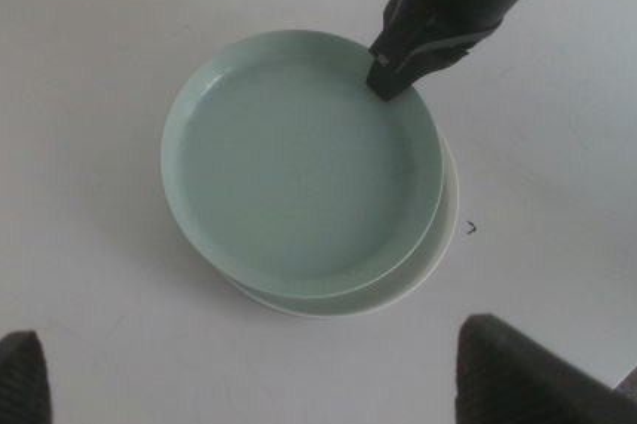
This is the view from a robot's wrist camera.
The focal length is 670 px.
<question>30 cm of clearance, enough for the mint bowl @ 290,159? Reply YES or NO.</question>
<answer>YES</answer>
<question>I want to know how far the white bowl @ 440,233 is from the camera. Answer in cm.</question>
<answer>43.4</answer>
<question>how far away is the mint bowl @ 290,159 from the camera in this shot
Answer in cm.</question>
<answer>43.8</answer>
